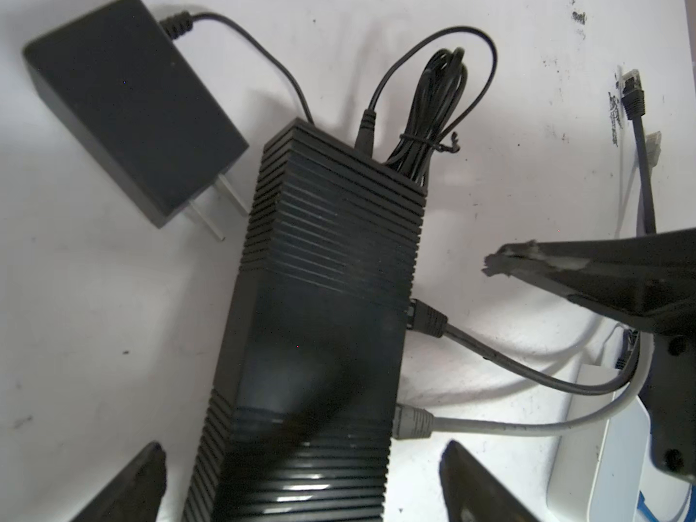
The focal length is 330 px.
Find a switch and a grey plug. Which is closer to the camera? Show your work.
Switch: pixel (321, 338), depth ≈ 11.3 cm
Grey plug: pixel (411, 421), depth ≈ 14.2 cm
Compare the depths: 11.3 < 14.2
Closer to the camera: switch
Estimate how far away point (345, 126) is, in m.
0.154
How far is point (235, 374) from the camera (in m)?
0.102
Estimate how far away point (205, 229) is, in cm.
12.1
